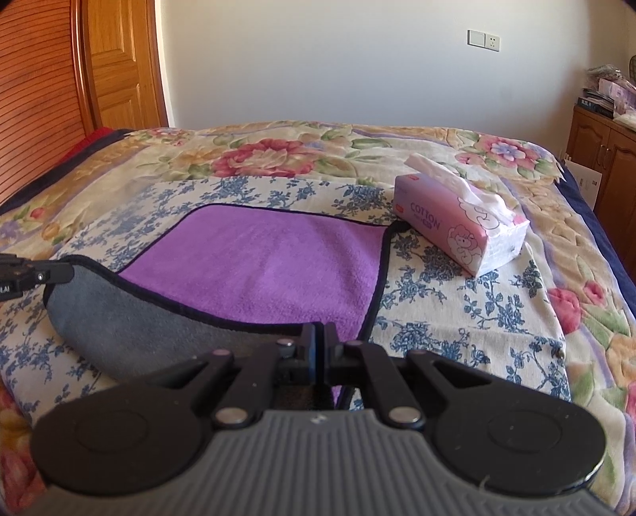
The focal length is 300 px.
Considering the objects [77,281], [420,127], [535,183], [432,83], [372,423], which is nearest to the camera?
[372,423]

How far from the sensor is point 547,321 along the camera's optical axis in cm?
22.6

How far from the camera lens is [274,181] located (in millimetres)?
488

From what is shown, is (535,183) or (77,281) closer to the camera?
(77,281)

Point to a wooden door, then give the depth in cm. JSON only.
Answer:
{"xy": [119, 64], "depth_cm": 115.0}

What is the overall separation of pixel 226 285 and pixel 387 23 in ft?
5.09

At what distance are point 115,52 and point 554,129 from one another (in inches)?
101.61

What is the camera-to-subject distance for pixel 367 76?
1.33 meters

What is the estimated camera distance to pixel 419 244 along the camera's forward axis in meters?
0.34

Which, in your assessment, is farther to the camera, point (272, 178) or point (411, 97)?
point (411, 97)

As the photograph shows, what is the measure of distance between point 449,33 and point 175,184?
1471mm

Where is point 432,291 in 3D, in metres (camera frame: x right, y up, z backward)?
(0.111, -0.031, -0.275)

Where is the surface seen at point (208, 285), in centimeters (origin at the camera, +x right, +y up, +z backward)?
(-11.3, -2.6, -28.1)

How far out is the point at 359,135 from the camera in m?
0.75

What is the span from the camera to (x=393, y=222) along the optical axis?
371mm

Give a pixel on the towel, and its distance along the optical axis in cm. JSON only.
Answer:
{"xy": [270, 266], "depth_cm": 30.4}

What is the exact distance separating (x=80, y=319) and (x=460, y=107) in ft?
5.53

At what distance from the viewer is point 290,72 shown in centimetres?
141.4

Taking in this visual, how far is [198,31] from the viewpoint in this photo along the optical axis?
1313mm
